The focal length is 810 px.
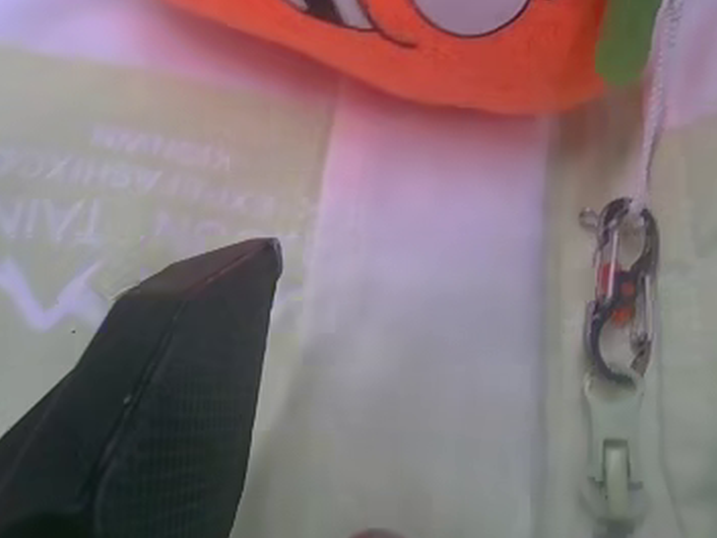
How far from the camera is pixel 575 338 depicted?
12.7 cm

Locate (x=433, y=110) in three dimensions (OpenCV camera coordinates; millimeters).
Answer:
(14, -29, 144)

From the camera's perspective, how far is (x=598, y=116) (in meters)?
0.14

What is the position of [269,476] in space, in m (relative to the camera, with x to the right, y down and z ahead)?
(-0.012, 0.029, 0.118)

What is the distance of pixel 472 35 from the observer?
0.422ft

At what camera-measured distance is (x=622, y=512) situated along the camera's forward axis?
0.12 m

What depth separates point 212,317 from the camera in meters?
0.08

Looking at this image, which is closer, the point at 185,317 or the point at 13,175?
the point at 185,317

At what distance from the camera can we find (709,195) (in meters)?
0.14

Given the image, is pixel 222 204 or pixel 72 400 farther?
pixel 222 204

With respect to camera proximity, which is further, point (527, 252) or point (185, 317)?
point (527, 252)

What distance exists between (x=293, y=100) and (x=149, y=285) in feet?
0.22

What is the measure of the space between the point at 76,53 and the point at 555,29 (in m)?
0.09

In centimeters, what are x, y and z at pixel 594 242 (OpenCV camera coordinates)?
(4.0, -0.4, 13.3)

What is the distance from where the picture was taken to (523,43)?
5.03 inches

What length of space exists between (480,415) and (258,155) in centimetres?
5.9

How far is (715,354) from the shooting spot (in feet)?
0.40

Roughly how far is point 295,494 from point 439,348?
3.1 centimetres

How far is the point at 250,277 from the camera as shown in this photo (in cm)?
9.6

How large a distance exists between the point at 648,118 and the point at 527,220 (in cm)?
3.0

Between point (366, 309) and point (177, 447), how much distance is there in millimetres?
59
